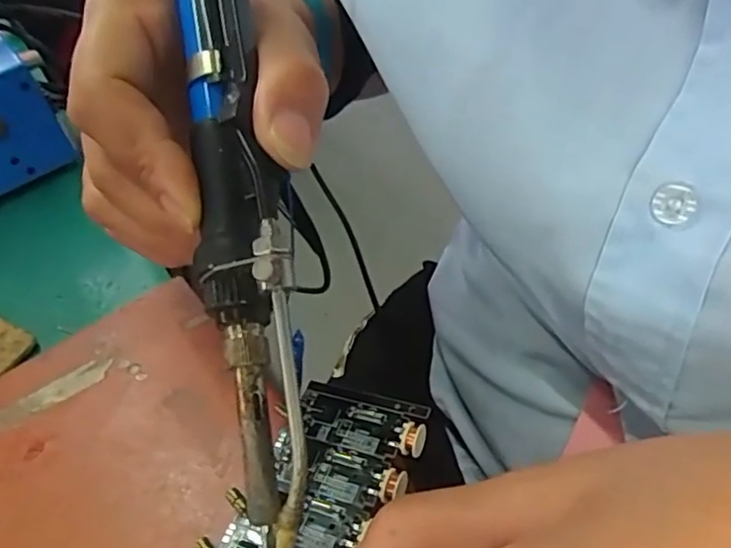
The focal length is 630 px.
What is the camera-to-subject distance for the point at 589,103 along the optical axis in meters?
0.19

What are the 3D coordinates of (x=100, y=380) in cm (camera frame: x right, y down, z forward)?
(-9.6, 4.0, 22.3)

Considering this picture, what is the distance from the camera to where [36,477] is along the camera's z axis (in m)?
0.20

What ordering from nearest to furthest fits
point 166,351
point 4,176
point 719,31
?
point 719,31 < point 166,351 < point 4,176

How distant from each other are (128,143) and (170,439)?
94mm

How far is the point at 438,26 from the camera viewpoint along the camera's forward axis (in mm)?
218

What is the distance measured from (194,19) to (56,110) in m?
0.23

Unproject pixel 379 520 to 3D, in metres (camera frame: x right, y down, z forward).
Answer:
(0.003, 0.056, 0.137)

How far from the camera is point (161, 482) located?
0.19m

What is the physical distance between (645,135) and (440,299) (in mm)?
214

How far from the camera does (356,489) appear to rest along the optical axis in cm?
17.4

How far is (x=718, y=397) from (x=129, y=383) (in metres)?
0.19

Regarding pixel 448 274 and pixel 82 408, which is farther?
pixel 448 274

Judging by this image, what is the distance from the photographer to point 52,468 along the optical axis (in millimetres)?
200

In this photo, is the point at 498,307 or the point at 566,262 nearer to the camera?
the point at 566,262

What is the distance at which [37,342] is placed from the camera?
11.47 inches

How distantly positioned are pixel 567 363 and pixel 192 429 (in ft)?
0.56

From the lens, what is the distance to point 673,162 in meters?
0.18

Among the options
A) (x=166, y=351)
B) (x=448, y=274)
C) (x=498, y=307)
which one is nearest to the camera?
(x=166, y=351)

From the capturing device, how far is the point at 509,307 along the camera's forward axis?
31.8cm

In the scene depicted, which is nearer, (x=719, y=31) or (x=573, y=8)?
(x=719, y=31)

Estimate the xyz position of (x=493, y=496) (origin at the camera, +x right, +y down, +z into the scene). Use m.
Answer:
(0.027, 0.048, 0.130)
